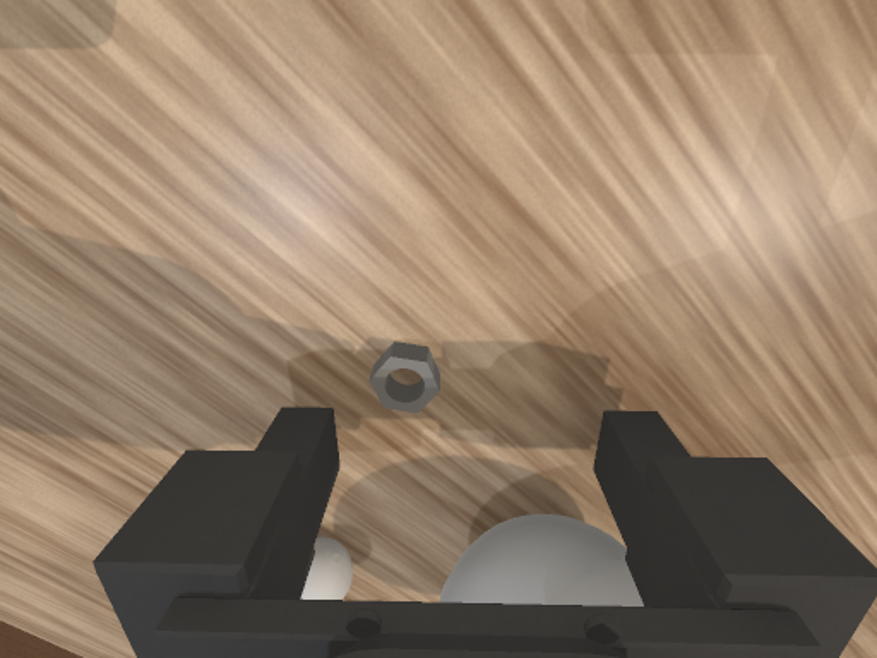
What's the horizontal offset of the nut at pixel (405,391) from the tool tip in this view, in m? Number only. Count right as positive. -0.017
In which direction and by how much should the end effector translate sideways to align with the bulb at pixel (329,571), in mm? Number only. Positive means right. -41
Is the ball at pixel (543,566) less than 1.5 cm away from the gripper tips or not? No
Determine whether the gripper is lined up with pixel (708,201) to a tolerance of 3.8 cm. No
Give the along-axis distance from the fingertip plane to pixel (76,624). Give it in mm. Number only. 12
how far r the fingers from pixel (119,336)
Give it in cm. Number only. 9.9
